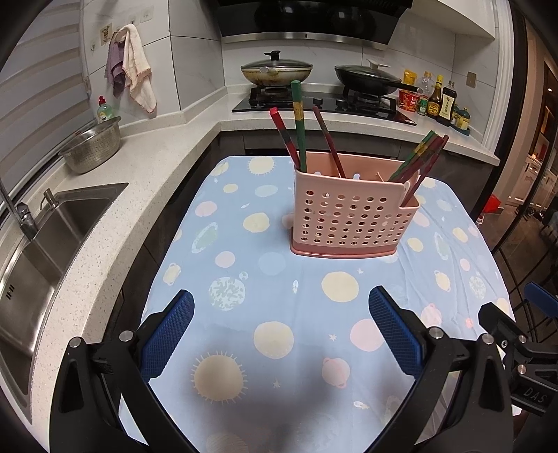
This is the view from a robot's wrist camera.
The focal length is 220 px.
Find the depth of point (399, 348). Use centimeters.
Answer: Estimated at 6.7 cm.
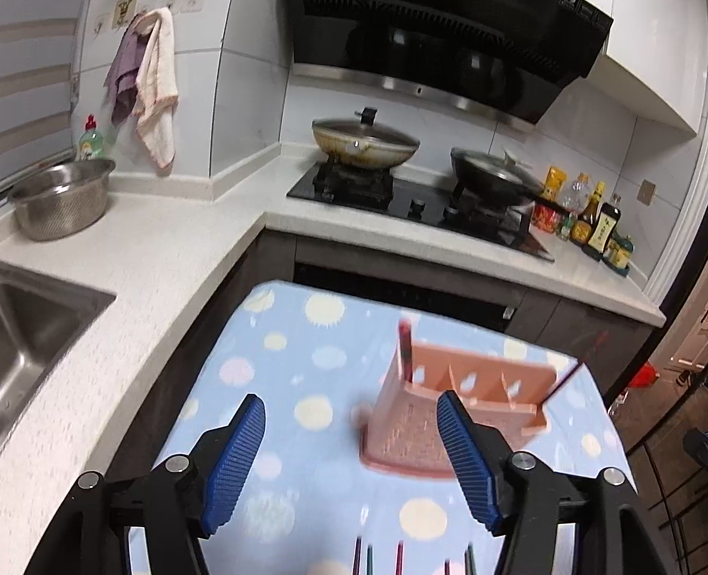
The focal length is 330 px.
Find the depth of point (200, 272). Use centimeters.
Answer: Estimated at 46.2 cm.
